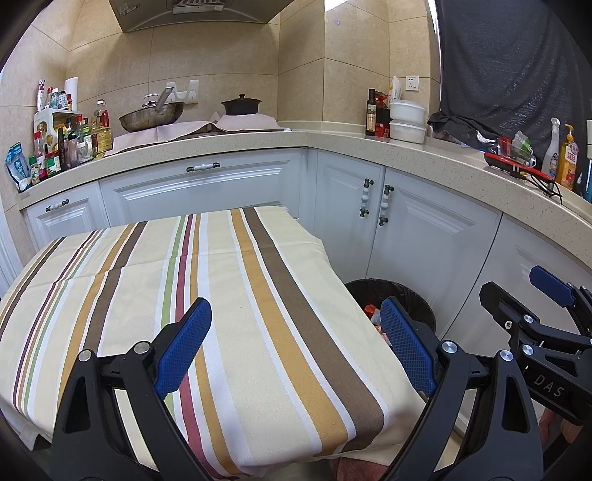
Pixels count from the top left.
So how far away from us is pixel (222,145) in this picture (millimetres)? 699 mm.
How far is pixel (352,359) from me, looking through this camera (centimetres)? 20.8 cm.
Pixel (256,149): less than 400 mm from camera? No.
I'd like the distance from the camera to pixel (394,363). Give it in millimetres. 200 mm.
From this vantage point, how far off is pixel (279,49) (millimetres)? 1055 mm.
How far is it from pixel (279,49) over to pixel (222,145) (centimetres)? 94.2 cm.
